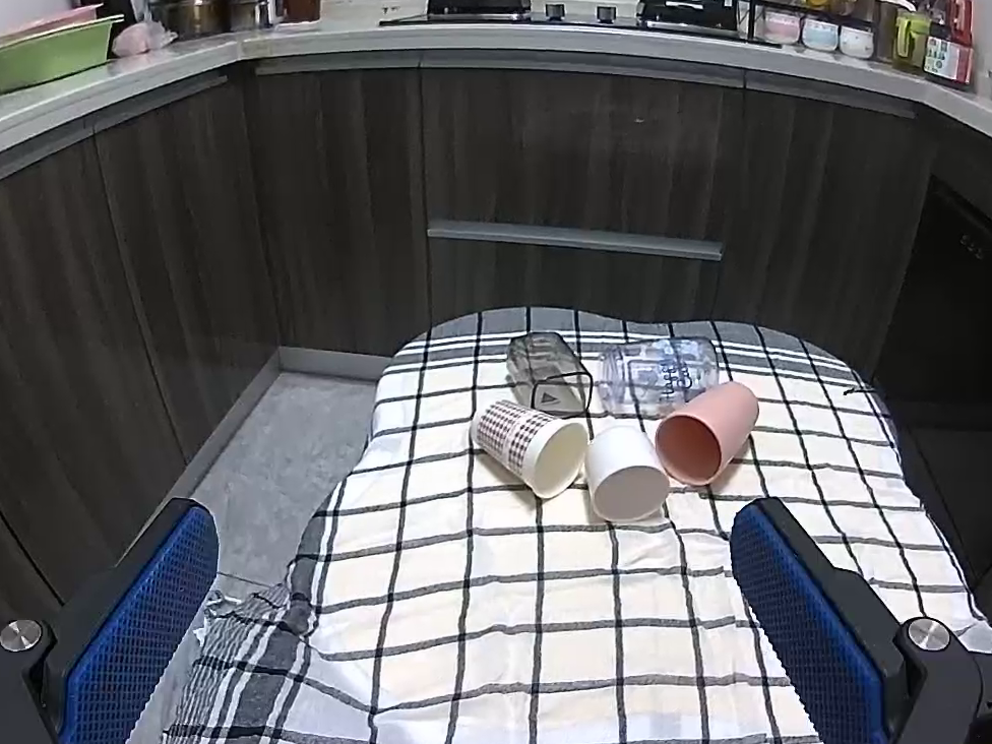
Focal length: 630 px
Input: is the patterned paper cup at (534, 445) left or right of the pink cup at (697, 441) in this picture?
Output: Left
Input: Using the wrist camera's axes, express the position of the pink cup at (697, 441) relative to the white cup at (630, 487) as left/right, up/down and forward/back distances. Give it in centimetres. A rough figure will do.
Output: Right by 8 cm, then up by 2 cm, then forward by 6 cm
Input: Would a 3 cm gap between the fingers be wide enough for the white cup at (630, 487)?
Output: No
